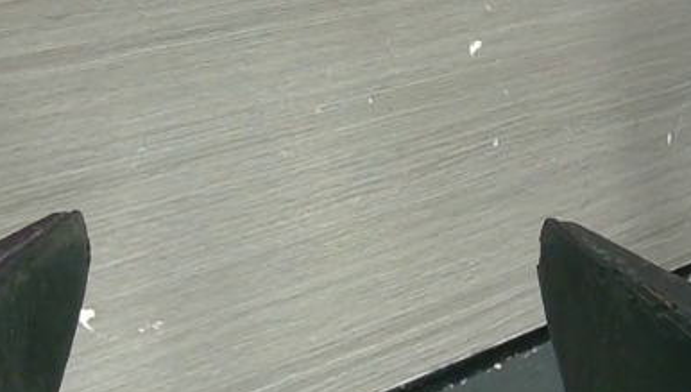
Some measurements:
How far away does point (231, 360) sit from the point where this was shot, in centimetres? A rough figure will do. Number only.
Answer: 43
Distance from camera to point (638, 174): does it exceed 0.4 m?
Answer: yes
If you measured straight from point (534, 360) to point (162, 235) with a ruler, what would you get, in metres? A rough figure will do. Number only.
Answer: 0.27
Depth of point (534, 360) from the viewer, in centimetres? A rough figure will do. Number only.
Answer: 53
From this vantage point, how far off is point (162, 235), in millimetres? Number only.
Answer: 405
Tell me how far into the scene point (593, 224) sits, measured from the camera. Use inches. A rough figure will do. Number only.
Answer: 21
